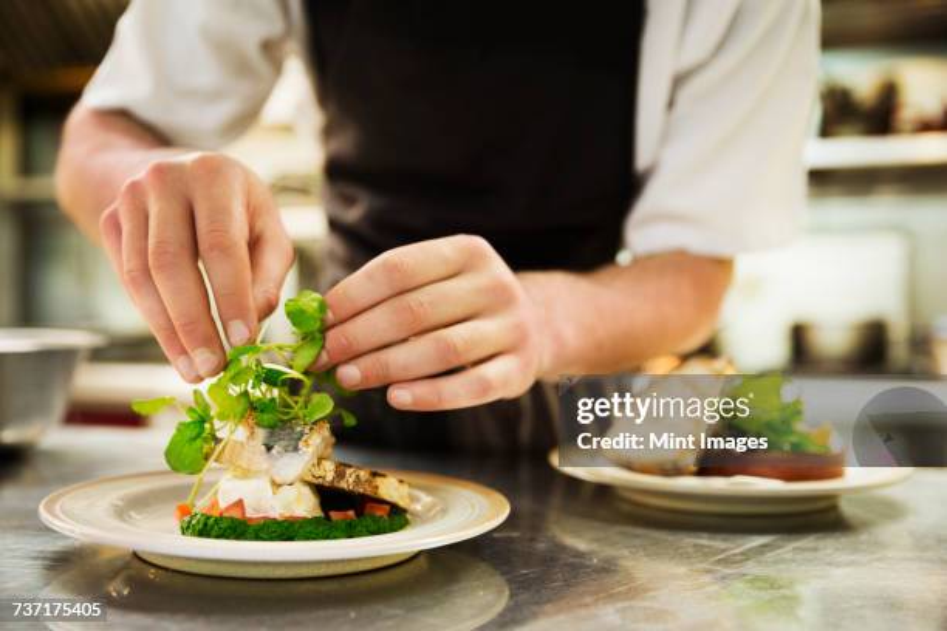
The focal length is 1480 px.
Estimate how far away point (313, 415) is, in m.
0.85
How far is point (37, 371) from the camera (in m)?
1.16
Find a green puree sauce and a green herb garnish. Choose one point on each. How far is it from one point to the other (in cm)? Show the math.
Green puree sauce: at (290, 528), depth ≈ 81.1 cm
Green herb garnish: at (256, 393), depth ≈ 87.0 cm
Difference in the image plane ≈ 7.6 cm
Depth difference = 87.0 − 81.1 = 5.9 cm
Distance = √(difference in the image plane² + depth difference²) = √(7.6² + 5.9²) = 9.6 cm
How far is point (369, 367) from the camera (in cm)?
89.6
